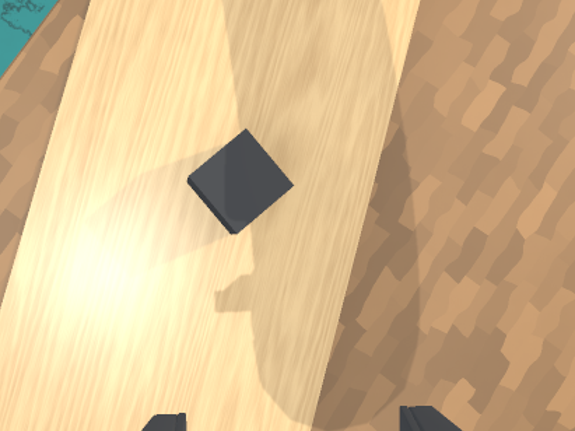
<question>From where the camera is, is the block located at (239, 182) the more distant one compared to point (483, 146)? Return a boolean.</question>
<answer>False</answer>
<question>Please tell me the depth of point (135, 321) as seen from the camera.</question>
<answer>478 mm</answer>
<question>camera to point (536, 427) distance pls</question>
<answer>524 mm</answer>
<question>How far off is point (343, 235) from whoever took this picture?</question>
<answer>503 mm</answer>
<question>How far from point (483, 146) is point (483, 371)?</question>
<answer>160 mm</answer>
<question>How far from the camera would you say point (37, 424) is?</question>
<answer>465 mm</answer>
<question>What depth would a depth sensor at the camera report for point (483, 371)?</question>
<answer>519 mm</answer>
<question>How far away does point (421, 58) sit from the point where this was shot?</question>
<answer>520 mm</answer>
